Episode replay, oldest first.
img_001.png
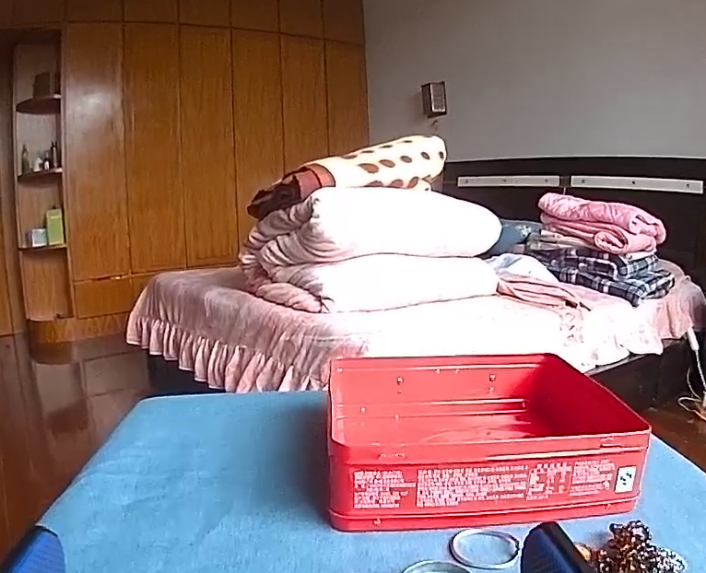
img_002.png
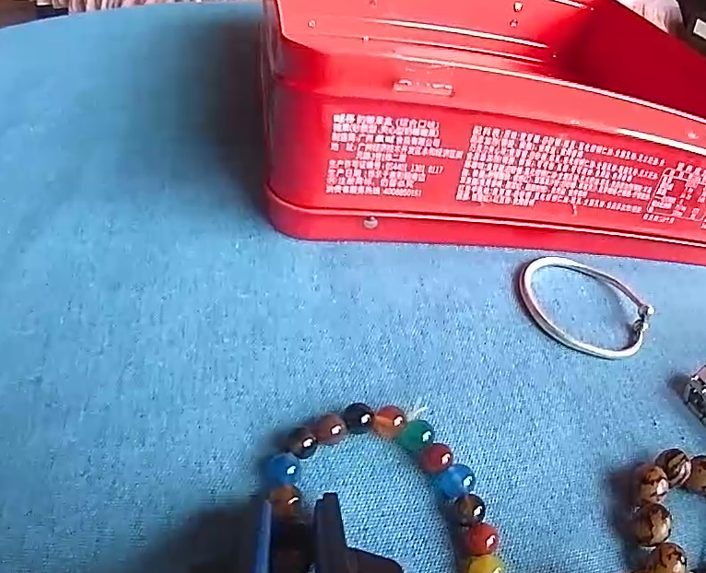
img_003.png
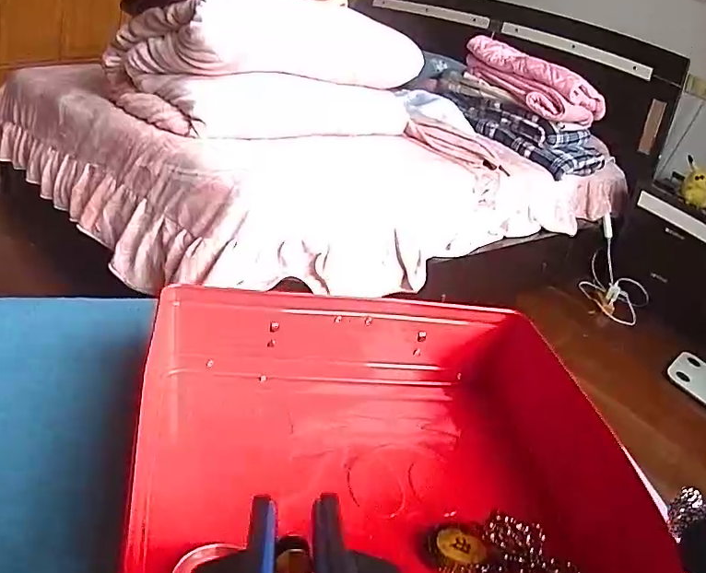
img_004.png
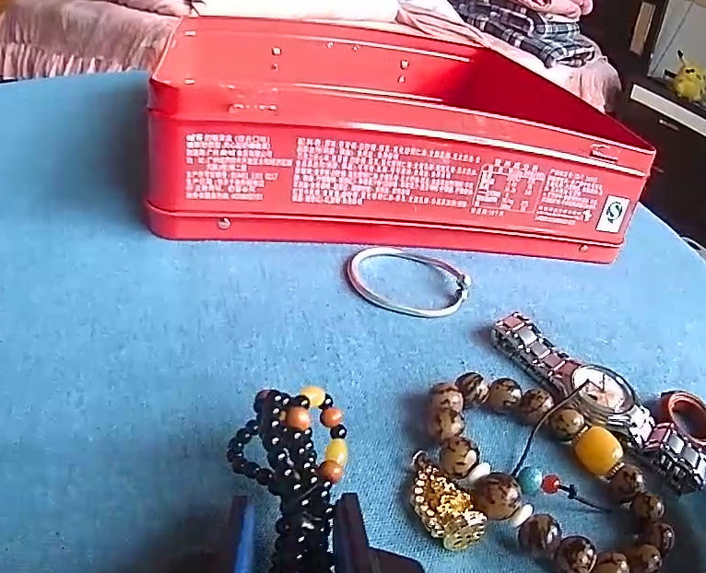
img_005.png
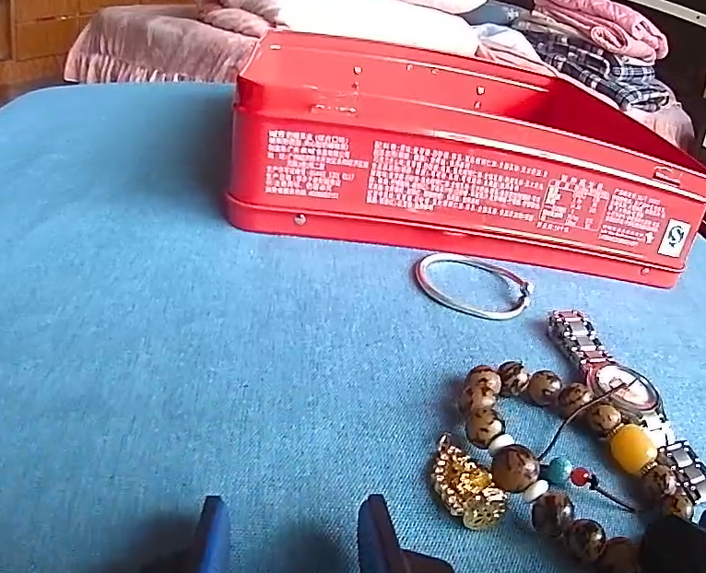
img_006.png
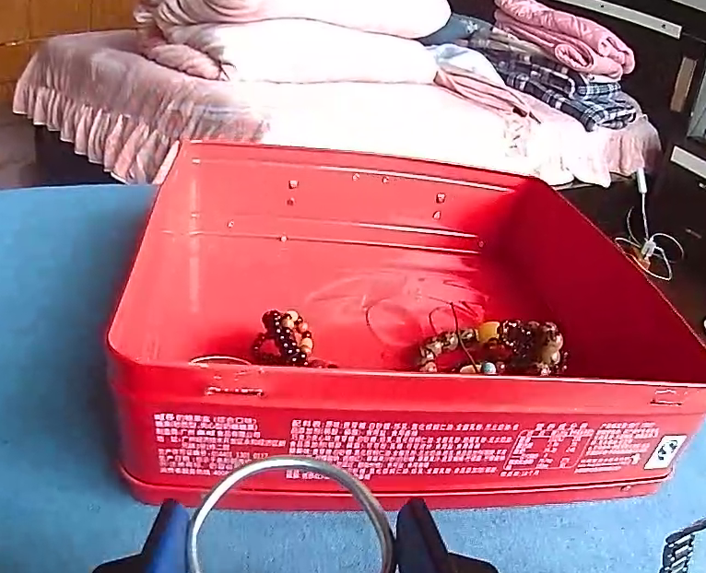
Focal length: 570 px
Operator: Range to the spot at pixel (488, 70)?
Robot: 1.62 m
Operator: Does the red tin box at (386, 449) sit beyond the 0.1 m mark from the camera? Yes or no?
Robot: yes
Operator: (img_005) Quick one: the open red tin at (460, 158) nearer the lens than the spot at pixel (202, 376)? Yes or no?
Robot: no
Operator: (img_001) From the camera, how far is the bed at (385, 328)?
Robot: 1.32 m
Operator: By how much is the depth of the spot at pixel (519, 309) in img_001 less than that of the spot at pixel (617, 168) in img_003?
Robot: 0.61 m
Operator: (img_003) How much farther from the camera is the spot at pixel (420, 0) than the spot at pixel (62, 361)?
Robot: 2.53 m
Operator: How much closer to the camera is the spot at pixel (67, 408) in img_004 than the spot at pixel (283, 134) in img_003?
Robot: 1.05 m
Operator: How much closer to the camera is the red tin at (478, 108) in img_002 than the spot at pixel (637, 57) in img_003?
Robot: 2.00 m
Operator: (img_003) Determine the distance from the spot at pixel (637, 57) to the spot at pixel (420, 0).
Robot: 1.25 m
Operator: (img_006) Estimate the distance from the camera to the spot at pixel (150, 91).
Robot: 1.19 m
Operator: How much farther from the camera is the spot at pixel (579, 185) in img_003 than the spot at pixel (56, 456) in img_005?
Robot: 1.71 m
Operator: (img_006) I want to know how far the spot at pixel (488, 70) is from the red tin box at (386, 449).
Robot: 1.65 m
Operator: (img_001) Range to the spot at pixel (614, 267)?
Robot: 1.89 m
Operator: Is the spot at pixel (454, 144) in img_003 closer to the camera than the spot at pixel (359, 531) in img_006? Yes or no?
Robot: no
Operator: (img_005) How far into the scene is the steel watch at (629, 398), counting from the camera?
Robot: 0.18 m
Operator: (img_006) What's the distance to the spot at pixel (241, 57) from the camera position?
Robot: 1.09 m
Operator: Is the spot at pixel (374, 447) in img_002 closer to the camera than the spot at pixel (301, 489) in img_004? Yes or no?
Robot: no
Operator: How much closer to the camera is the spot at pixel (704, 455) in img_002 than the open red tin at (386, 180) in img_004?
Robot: 0.09 m
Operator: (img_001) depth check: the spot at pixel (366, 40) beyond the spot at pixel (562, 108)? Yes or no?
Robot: yes
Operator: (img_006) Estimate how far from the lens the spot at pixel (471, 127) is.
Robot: 1.28 m
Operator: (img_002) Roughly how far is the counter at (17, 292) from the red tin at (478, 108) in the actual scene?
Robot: 0.16 m
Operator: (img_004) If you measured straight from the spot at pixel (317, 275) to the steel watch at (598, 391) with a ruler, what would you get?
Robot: 0.12 m
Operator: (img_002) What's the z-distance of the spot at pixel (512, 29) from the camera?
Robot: 0.37 m
